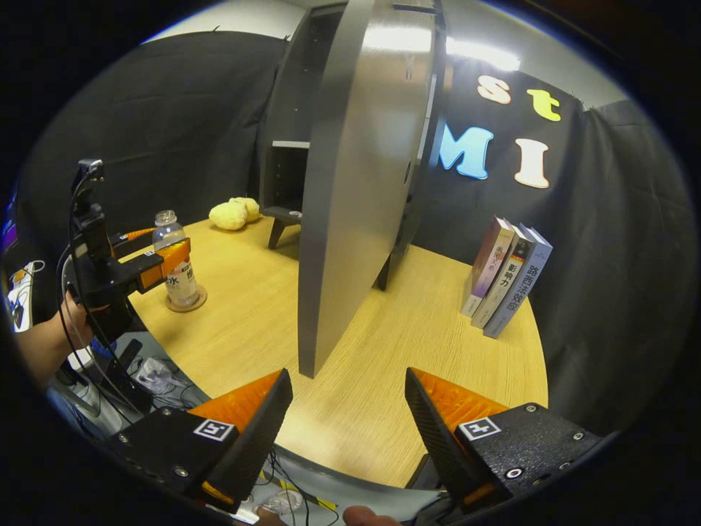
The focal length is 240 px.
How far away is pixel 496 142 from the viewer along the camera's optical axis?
68.5 centimetres

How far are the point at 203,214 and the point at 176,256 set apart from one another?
932 mm

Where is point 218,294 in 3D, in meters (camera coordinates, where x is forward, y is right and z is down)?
(0.388, -0.251, 0.067)

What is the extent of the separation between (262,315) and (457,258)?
2.478ft

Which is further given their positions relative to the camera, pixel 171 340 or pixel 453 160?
pixel 453 160

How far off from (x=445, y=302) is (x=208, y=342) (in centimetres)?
47.2

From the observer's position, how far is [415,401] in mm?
108

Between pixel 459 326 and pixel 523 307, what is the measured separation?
0.258 m

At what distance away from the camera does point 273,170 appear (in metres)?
0.484

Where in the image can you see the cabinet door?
(355, 183)

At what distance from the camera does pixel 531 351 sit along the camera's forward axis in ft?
1.139

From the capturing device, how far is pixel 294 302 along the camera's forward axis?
414 mm

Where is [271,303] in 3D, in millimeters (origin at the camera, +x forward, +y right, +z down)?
(399, -144, 83)

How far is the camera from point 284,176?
0.520 metres

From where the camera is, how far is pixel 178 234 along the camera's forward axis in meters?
0.276

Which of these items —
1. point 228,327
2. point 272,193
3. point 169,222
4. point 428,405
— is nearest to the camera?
point 428,405

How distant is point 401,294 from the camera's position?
1.611 feet

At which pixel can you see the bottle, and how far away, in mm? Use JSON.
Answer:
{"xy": [183, 288], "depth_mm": 310}
